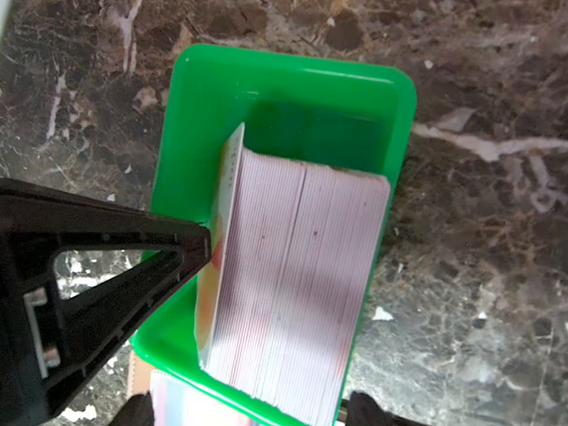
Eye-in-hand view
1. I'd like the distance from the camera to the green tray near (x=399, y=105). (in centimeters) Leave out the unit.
12.6
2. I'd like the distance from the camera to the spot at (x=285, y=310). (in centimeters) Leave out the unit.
13.5
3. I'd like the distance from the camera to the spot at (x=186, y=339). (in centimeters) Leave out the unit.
16.5
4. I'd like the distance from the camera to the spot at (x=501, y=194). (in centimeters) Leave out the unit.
15.6
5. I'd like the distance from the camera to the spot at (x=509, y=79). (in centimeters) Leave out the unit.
15.3
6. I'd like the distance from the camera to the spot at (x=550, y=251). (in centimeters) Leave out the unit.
15.3
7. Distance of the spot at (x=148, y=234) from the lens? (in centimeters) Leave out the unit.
12.8
